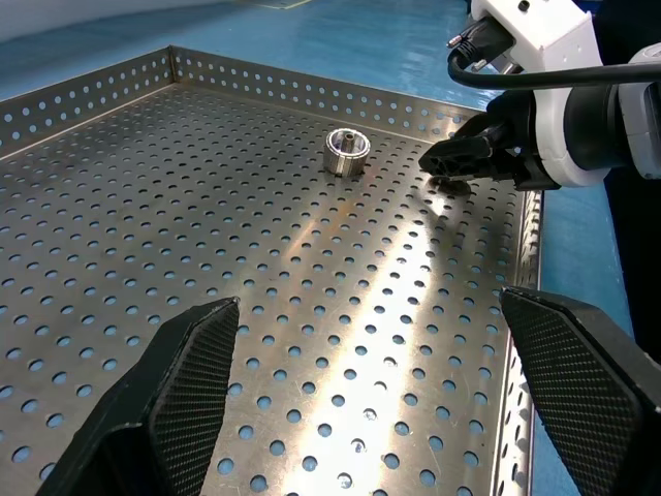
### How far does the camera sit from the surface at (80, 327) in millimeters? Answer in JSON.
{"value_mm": 209}

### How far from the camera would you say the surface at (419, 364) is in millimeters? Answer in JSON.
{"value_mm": 208}

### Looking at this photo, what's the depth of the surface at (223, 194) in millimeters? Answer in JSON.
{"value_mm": 305}

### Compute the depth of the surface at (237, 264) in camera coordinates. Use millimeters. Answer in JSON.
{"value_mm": 251}

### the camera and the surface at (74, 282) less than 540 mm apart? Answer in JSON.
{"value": true}

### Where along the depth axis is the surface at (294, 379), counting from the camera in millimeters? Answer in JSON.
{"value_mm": 197}

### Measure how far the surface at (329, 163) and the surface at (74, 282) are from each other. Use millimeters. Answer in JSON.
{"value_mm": 199}

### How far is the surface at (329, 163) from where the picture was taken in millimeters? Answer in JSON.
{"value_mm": 331}

